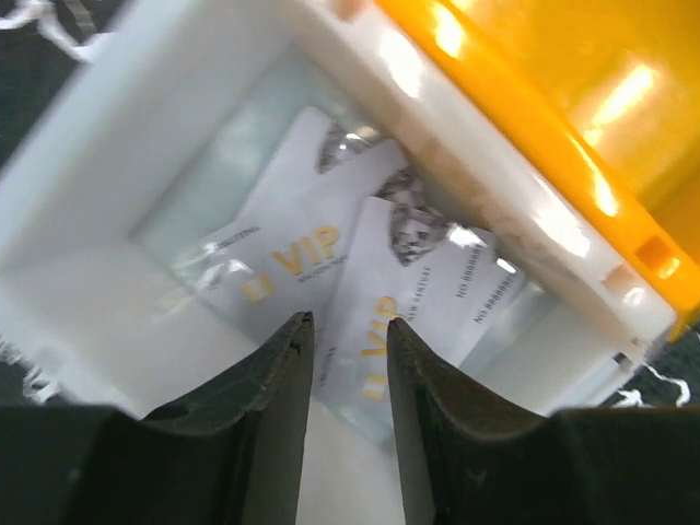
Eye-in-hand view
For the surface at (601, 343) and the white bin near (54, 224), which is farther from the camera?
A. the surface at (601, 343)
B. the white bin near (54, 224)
A
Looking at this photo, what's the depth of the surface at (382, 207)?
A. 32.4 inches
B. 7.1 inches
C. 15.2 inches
B
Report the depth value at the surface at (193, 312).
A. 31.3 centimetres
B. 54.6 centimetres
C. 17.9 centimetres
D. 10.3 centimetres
C
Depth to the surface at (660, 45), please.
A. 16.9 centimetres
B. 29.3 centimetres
A
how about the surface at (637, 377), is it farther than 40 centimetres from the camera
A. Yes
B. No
B
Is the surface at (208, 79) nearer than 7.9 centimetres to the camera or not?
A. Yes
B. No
B
